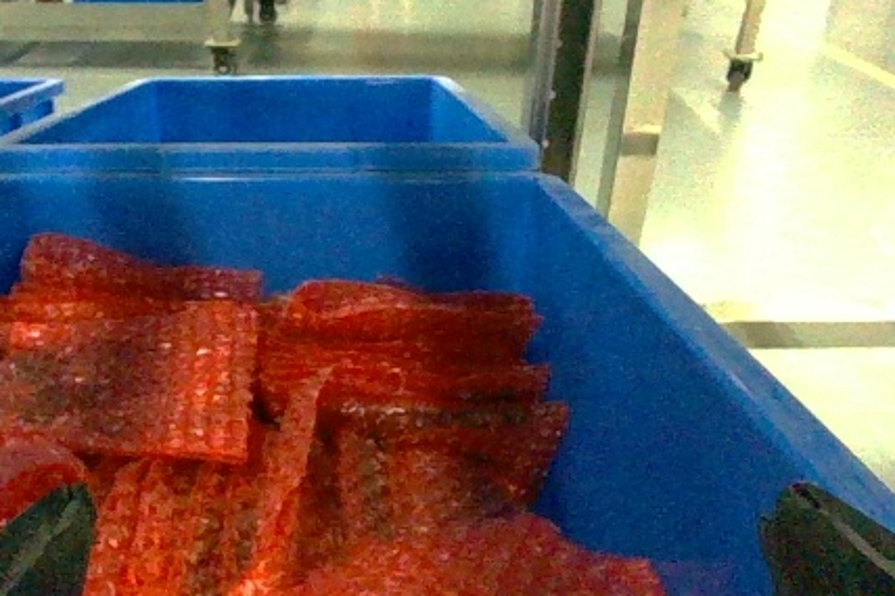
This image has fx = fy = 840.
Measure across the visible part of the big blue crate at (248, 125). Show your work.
Actual size ~ 34.8 cm
Opposite edges: (30, 125), (511, 125)
Size in the image = 511 - 30 = 481 px
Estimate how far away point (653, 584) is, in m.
0.278
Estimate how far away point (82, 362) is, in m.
0.414
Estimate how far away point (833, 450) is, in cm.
22.1
